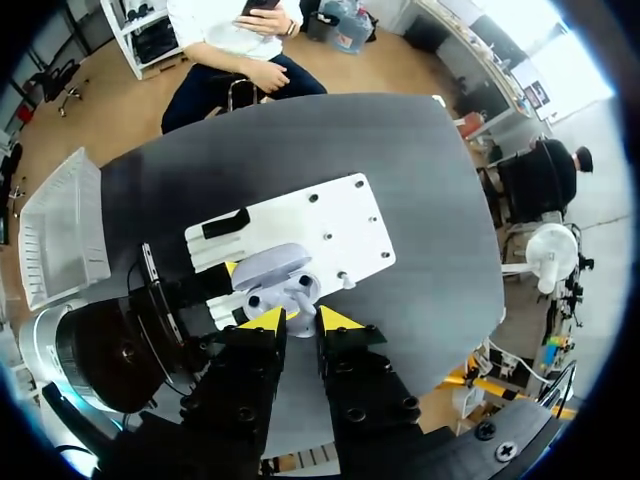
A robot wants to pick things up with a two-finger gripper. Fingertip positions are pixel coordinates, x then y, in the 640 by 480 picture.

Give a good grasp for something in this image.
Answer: [[223, 212], [232, 241]]

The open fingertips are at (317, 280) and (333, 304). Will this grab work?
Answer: No

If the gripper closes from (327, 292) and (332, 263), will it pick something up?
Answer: No

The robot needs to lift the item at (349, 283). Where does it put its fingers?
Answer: [[333, 279], [356, 278]]

